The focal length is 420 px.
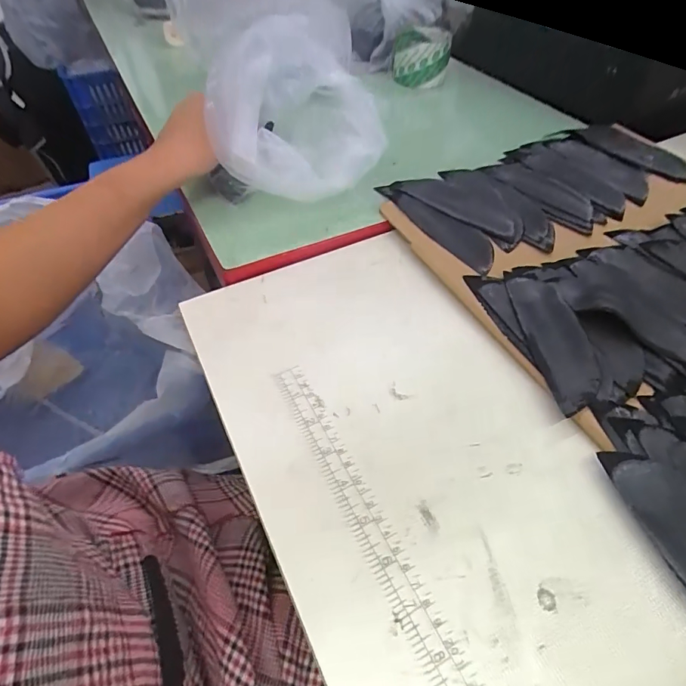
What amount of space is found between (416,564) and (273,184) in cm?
34.5

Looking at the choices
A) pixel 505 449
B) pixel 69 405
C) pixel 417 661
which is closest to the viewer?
pixel 417 661

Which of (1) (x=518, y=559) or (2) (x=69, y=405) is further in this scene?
(2) (x=69, y=405)

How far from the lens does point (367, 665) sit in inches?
8.43

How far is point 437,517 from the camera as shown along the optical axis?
25.7 centimetres

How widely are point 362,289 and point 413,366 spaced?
3.68 inches

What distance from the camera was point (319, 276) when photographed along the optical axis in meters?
0.396

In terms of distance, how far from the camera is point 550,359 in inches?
12.39

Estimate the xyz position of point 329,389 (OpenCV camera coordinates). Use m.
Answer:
(-0.010, 0.035, 0.313)

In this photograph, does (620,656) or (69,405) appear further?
(69,405)

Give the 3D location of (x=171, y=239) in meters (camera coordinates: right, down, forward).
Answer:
(-0.220, -0.132, 0.539)

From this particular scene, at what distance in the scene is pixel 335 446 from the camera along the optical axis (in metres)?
0.285

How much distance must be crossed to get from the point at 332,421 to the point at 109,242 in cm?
24.7

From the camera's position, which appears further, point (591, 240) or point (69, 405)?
point (69, 405)

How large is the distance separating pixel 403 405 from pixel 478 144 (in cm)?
62.3

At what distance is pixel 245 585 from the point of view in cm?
30.3

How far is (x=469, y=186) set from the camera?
447 mm

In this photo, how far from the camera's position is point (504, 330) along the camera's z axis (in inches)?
13.13

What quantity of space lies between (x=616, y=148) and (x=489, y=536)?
47.1 cm

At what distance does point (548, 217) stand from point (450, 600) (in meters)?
0.353

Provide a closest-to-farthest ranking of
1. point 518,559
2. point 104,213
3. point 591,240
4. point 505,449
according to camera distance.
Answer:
point 518,559 < point 505,449 < point 104,213 < point 591,240

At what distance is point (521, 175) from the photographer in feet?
1.501

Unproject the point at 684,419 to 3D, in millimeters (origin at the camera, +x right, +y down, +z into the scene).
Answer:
(228, 51, 282)
